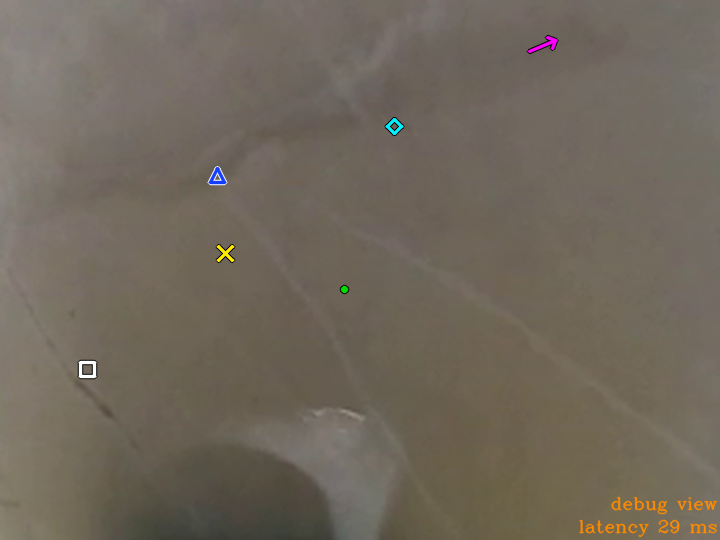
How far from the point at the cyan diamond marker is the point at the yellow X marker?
Approx. 16 mm
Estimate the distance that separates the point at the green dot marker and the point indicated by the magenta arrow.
Approx. 23 mm
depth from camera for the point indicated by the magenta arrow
Approx. 72 mm
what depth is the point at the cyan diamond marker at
Approx. 75 mm
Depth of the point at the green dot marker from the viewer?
Approx. 81 mm
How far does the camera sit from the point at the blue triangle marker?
Approx. 77 mm
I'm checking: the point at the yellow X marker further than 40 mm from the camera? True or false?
True
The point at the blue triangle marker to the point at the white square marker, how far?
Approx. 20 mm
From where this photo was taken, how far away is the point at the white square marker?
Approx. 85 mm
